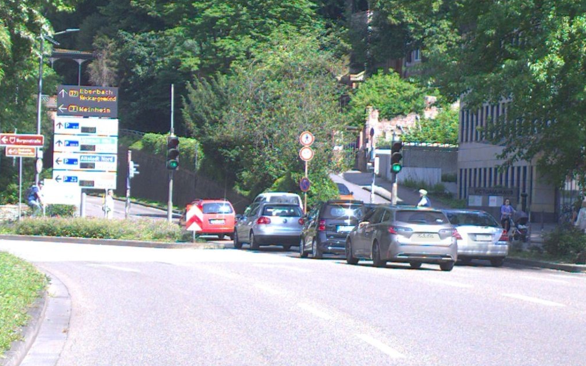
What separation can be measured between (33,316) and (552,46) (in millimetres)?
29519

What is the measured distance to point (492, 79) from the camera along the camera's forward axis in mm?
49951

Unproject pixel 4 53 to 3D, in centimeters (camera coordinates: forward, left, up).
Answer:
(4737, 680, 302)

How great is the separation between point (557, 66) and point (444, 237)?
253 inches

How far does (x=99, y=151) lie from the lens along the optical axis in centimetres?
6740

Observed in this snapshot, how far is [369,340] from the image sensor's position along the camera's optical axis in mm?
20722

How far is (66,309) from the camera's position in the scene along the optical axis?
25124mm

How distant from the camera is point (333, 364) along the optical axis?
1771cm

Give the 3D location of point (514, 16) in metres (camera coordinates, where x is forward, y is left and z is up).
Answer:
(50.46, -5.57, 4.18)

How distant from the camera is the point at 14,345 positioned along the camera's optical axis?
57.3 feet

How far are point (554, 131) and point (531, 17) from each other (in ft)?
21.2

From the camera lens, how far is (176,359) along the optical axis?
18161 millimetres

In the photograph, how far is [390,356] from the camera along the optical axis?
18753mm

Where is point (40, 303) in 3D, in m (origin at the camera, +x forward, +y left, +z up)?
(23.65, 2.98, -1.41)

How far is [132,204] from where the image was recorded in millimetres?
78642
